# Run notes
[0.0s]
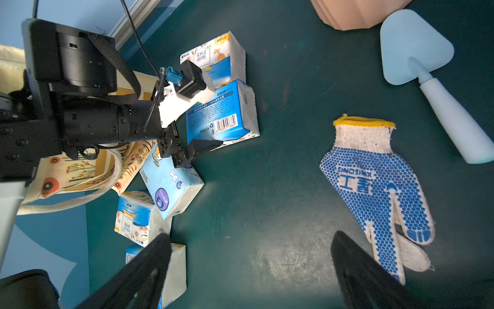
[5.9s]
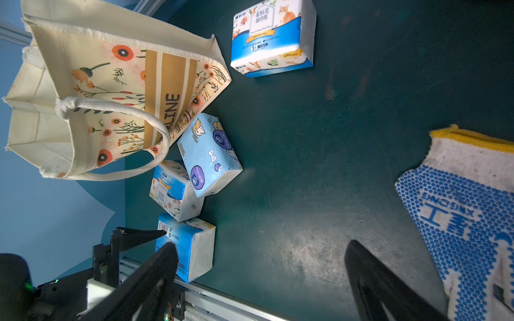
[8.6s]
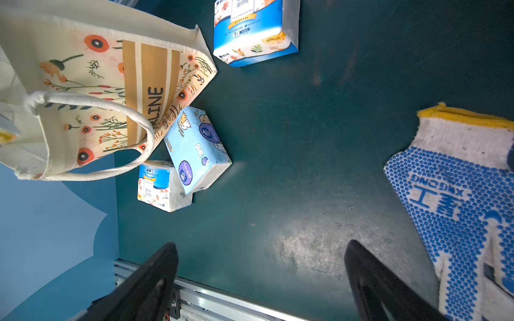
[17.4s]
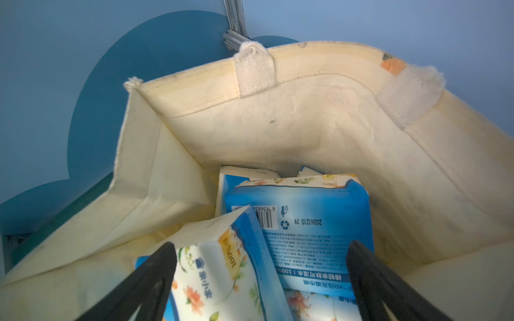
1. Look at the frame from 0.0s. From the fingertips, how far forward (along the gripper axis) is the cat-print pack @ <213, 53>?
312 millimeters.
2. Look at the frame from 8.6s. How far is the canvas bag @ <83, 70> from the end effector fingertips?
349 millimeters.
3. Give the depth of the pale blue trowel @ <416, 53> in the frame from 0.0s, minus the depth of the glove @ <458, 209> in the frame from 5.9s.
45 millimeters.
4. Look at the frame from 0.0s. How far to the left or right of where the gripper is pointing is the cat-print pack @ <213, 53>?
Left 67 millimeters.
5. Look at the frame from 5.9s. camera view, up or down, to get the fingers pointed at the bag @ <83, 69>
Up.
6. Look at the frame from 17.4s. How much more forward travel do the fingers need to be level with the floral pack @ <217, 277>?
6 millimeters.
